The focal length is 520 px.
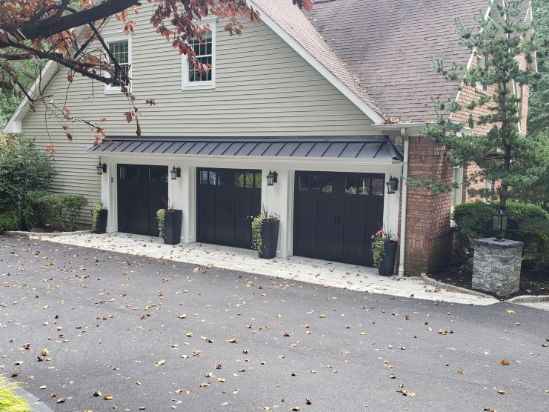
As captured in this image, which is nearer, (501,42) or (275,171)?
(501,42)

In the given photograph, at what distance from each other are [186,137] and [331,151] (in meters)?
4.92

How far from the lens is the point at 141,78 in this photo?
1587 cm

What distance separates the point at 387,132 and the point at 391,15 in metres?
5.07

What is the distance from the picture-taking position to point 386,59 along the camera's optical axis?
44.8 feet

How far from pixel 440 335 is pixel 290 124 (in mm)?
7002

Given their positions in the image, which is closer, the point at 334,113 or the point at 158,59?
the point at 334,113

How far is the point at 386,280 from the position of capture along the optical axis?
11738 mm

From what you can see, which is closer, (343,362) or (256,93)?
(343,362)

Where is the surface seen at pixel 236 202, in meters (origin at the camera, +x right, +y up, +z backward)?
(-1.08, 0.10, -14.78)

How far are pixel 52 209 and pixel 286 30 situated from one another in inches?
375

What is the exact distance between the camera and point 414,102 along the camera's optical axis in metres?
12.0

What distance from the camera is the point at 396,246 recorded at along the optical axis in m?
12.1

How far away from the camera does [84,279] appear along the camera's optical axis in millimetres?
11106

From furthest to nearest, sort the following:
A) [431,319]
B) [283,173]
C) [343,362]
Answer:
[283,173] > [431,319] > [343,362]

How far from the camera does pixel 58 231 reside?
55.8ft

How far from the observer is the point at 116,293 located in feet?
33.1

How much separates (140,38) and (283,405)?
13159 millimetres

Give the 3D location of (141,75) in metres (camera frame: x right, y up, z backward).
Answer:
(-4.11, 4.05, -15.84)

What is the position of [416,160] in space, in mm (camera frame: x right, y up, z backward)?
(3153, 1014, -11791)

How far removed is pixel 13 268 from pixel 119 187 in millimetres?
5497

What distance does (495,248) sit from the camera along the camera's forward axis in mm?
10556

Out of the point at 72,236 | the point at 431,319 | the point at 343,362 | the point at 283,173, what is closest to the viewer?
the point at 343,362
